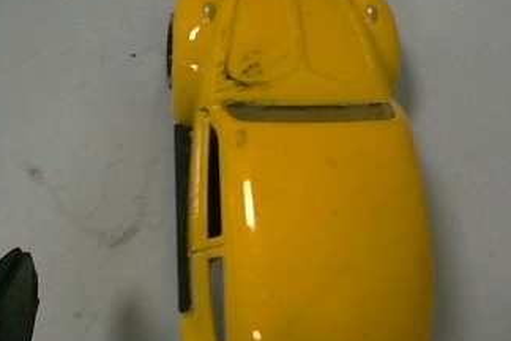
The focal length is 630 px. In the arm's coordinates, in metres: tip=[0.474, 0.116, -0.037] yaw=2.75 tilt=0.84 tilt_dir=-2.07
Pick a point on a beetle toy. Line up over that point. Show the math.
Beetle toy: pixel (305, 232)
Where the gripper would land: (261, 254)
Gap right in the image ≈ 0.005 m
Gap up in the image ≈ 0.002 m
Image right, in the arm's axes = (cos(yaw), sin(yaw)) = (cos(2.75), sin(2.75)) = (-0.924, 0.382)
Image up, in the arm's axes = (-sin(yaw), cos(yaw)) = (-0.382, -0.924)
Move = gap right * image right + gap up * image up = 0.005 * (-0.924, 0.382) + 0.002 * (-0.382, -0.924) = (-0.005, 0.000) m
Goal = tip + move = (0.474, 0.116) + (-0.005, 0.000) = (0.469, 0.116) m
Distance to move = sqrt((-0.005)^2 + 0.000^2) = 0.005 m
Lined up before moving (within 0.02 m)? 0.005 < 0.02, so yes
